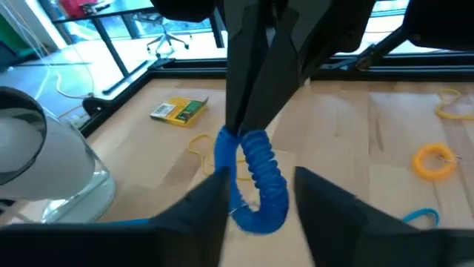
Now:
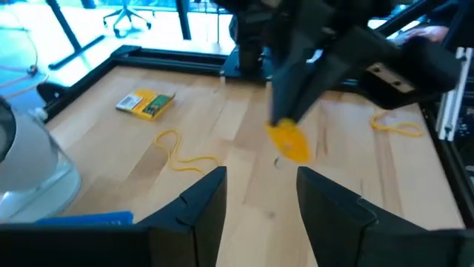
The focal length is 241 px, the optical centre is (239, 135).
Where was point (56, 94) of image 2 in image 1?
[98, 108]
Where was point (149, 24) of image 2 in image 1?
[187, 46]
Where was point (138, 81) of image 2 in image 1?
[172, 90]
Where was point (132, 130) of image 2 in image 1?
[166, 137]
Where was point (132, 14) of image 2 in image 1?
[171, 38]
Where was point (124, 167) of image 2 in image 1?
[156, 174]
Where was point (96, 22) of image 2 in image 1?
[141, 49]
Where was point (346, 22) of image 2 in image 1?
moved
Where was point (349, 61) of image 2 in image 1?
moved
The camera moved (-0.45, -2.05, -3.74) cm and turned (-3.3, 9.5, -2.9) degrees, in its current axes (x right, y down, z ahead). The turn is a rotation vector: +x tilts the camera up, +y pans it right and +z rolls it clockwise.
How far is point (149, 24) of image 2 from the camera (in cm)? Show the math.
Same point in image 1: (187, 46)
Lens distortion: small
Corrected for the turn = (187, 46) rotated by (3.3, -9.5, 2.9) degrees = (147, 21)
Parallax in y = 21 - 24 = -3 px, too small to triangulate
Depth ≈ 309.0 cm
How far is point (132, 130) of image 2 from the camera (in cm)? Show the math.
Same point in image 1: (166, 137)
Lens distortion: small
Corrected for the turn = (166, 137) rotated by (3.3, -9.5, 2.9) degrees = (120, 118)
Parallax in x = 120 - 132 = -12 px
Pixels from centre = 120 - 239 = -119 px
Depth = (focal length × move right - pixels from centre × move ahead) / parallax = (241 × (-0.45) - (-119) × (-3.74)) / (-12) = (-108.45 - 445.06) / (-12) = -553.51 / (-12) = 46.1 cm
